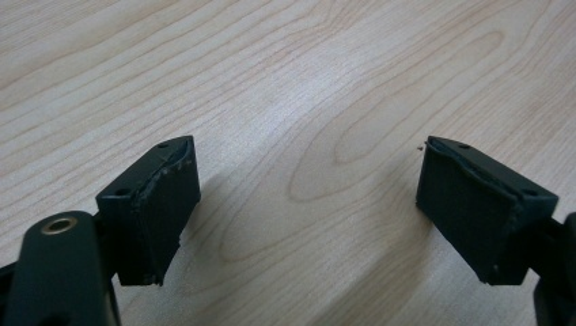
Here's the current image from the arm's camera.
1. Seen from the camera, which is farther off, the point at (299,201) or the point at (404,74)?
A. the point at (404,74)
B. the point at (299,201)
A
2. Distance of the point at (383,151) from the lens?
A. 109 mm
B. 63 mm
A
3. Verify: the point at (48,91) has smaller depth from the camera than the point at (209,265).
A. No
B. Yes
A
